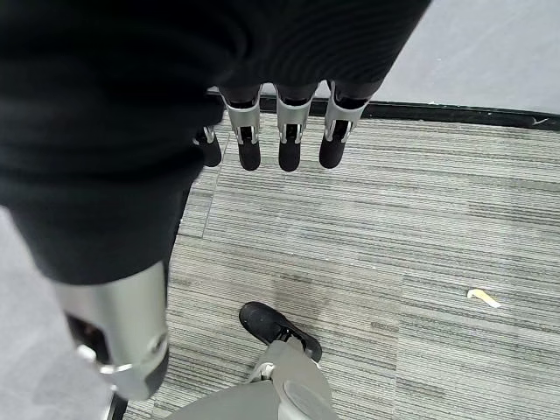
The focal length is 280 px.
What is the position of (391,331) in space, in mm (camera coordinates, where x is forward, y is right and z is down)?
(556, 253, 220)

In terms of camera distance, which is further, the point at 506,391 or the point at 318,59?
the point at 506,391

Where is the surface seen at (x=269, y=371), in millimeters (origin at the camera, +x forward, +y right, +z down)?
(336, 4, 182)

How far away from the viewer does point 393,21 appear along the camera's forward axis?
67 millimetres

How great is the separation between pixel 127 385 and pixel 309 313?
1.809ft

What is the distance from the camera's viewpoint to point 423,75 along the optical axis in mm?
560

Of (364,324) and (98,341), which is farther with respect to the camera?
(364,324)

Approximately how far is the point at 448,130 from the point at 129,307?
0.77m

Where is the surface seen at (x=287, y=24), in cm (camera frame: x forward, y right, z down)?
(6.2, 0.5, -4.5)

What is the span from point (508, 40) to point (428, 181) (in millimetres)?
274

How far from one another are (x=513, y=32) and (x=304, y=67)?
23.26 inches

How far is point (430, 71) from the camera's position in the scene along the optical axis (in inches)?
21.53

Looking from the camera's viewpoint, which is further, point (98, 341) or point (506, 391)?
point (506, 391)

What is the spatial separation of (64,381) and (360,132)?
0.78m

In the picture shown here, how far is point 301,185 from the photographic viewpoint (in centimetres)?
67.7

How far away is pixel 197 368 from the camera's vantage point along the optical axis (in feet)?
1.98

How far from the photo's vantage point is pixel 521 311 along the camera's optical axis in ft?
1.73

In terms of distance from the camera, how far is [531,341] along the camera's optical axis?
0.51 meters

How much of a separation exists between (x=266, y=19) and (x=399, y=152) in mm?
682

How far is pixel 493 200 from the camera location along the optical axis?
1.930ft

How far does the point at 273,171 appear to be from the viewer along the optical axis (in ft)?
2.30
